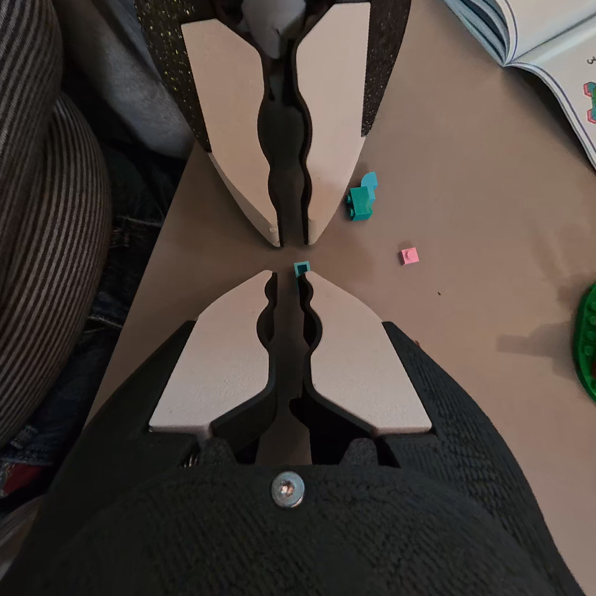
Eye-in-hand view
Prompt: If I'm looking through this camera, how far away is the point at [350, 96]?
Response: around 108 millimeters

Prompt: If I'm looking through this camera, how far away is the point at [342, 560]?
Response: around 43 millimeters

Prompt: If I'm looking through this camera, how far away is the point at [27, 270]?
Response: around 140 millimeters

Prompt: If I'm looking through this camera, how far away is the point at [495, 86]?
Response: around 180 millimeters

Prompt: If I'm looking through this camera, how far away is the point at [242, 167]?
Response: around 120 millimeters

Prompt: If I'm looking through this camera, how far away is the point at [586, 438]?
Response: around 150 millimeters

